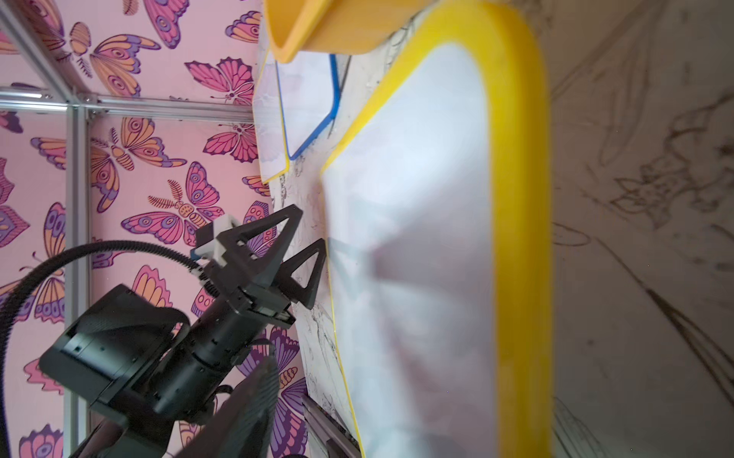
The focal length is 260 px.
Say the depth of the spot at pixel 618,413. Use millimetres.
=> Roughly 93 mm from the viewpoint.
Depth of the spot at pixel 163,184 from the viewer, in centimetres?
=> The spot at pixel 163,184 sits about 63.7 cm away.
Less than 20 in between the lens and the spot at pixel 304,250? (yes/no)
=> yes
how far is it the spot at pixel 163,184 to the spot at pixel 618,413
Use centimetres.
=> The distance is about 81.1 cm.
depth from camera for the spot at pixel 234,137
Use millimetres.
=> 745 mm.
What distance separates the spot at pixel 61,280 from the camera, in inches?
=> 20.2 in from the camera.
